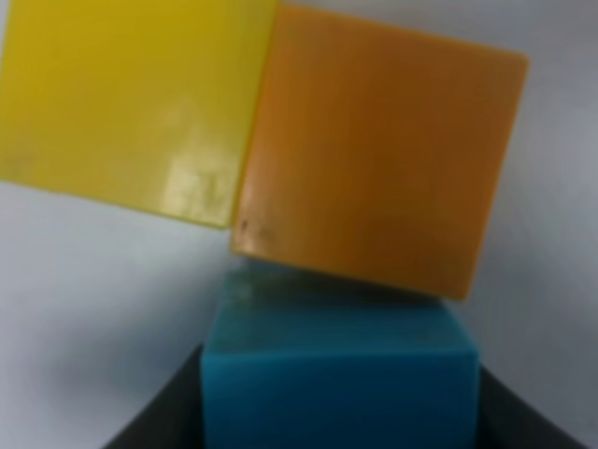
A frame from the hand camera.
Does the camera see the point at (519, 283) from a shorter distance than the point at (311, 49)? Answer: no
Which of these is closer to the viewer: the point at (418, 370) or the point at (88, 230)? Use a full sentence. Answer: Between the point at (418, 370) and the point at (88, 230), the lens is nearest to the point at (418, 370).
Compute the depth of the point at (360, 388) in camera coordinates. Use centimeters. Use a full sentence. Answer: Seen from the camera, the point at (360, 388) lies at a depth of 9.5 centimeters.
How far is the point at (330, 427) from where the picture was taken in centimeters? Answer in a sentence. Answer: The distance between the camera and the point at (330, 427) comes out to 9.6 centimeters.
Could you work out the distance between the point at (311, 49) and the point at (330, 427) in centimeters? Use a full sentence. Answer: The estimated distance from the point at (330, 427) to the point at (311, 49) is 6.3 centimeters.
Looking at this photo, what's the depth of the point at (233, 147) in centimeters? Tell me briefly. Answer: The scene depth at the point at (233, 147) is 9.4 centimeters.
